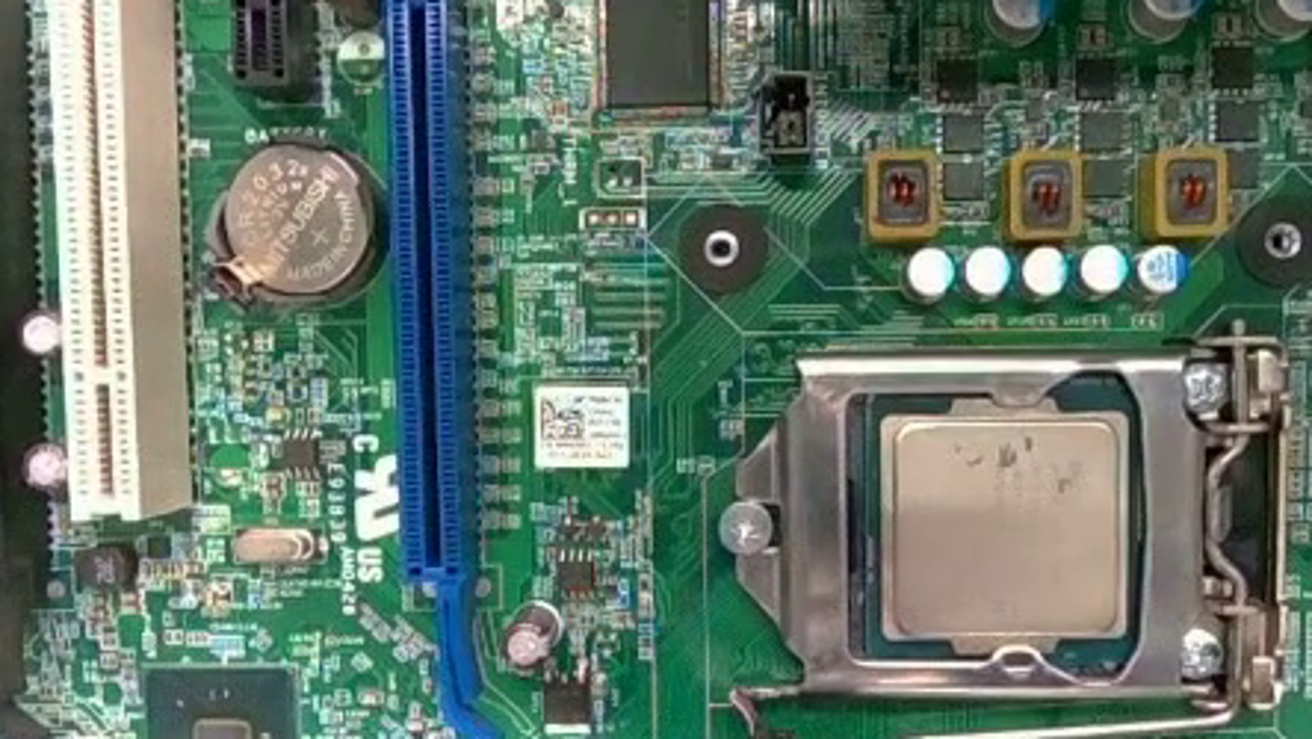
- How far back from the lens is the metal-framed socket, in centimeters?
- approximately 16 cm
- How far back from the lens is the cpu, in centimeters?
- approximately 15 cm
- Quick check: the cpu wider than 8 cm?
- no
